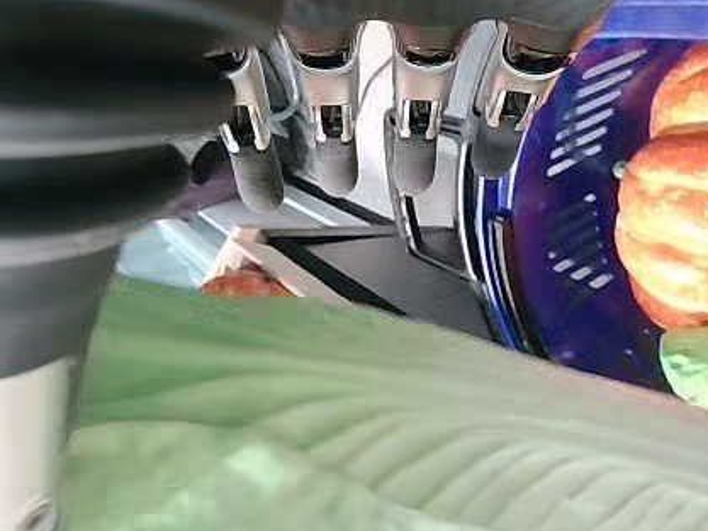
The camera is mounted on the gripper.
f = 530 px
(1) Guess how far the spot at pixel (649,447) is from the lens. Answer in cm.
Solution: The camera is 11.9 cm from the spot at pixel (649,447).
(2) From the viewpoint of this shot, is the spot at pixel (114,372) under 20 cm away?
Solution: yes
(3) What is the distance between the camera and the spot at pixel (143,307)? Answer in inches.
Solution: It's about 4.2 in away.
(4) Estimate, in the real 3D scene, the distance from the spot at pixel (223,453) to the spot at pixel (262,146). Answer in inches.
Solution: It's about 4.0 in.
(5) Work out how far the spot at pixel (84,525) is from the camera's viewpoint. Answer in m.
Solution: I'd estimate 0.090 m.
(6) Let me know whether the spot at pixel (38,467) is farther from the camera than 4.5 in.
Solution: no
